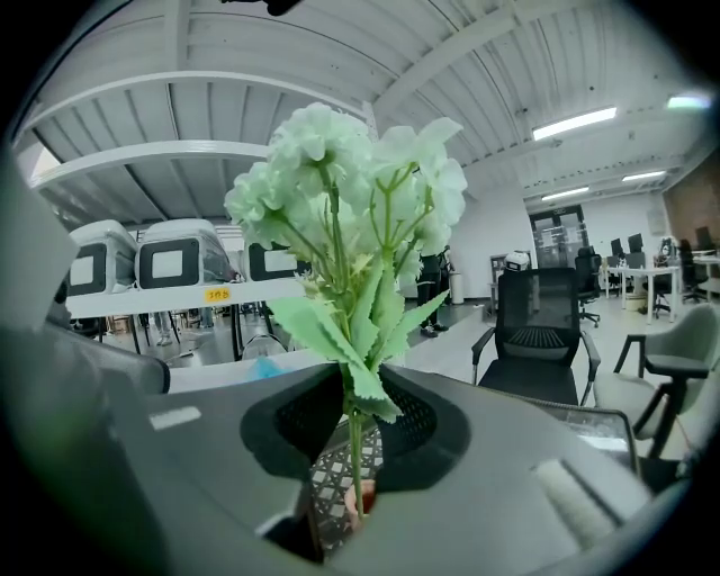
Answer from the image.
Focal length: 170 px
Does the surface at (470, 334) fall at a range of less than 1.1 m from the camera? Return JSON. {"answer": false}
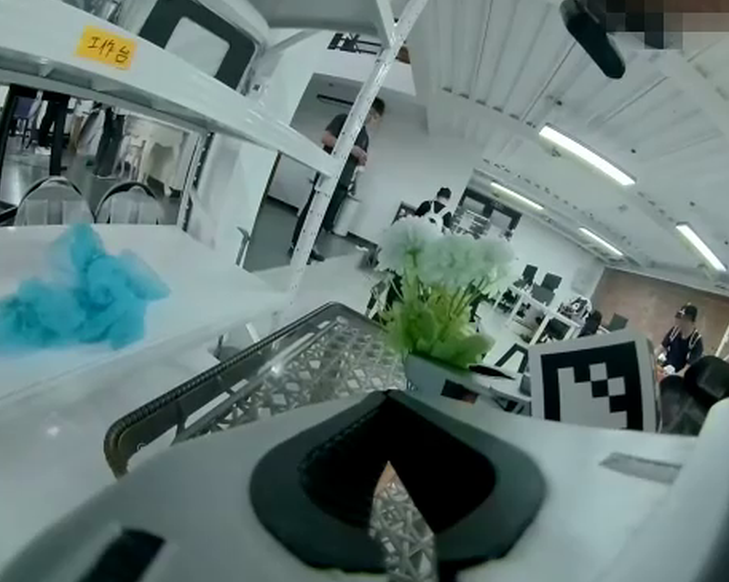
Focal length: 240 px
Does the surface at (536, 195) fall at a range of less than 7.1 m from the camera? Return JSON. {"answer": true}
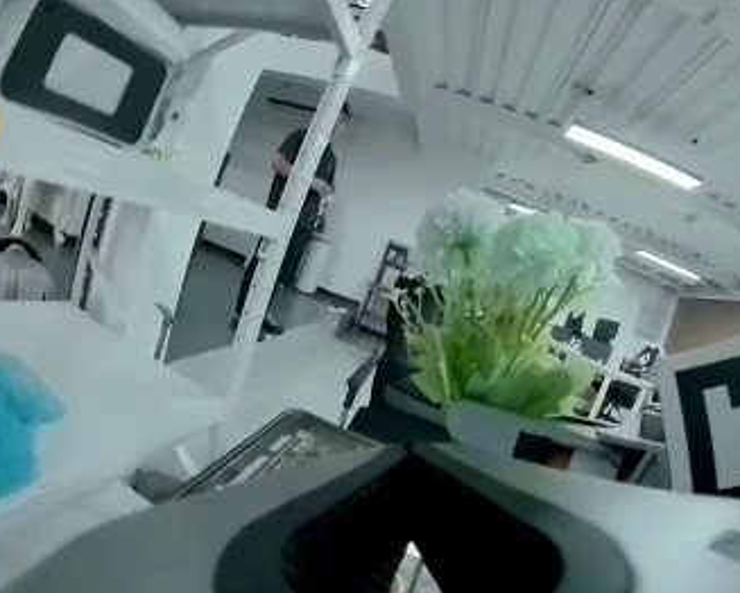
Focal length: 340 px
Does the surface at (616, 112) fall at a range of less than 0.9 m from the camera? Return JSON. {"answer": false}
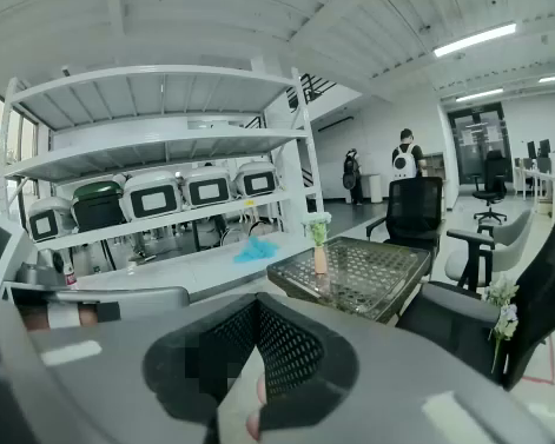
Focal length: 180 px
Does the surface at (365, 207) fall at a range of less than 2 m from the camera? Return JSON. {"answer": false}
